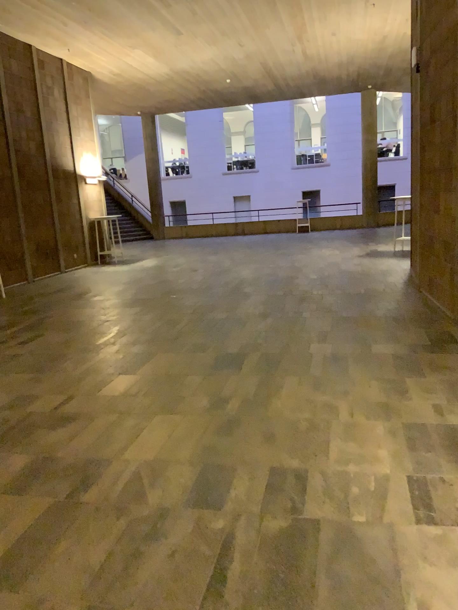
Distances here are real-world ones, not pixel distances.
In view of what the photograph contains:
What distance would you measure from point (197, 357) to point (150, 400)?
1021mm

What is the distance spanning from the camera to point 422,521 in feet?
7.09

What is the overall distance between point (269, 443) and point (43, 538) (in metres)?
1.29

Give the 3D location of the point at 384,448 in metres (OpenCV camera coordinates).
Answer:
(0.86, 0.82, 2.80)

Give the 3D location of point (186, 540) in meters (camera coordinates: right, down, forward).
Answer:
(-0.18, 1.02, 2.15)

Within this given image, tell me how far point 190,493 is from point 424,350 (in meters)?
2.70

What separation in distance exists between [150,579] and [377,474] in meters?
1.22

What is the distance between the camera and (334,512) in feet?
7.43

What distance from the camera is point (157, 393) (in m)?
3.86

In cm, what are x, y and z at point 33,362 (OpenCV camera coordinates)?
(-183, 60, 479)

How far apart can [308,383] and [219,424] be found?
2.95 ft

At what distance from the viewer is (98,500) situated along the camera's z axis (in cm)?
249

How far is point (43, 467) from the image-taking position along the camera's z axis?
2.84 metres

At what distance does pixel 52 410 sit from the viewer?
3648mm

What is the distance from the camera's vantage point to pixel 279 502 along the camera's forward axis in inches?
92.8

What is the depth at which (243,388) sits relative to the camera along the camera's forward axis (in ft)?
12.6

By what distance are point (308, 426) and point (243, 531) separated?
106cm

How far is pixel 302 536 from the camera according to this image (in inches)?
83.5
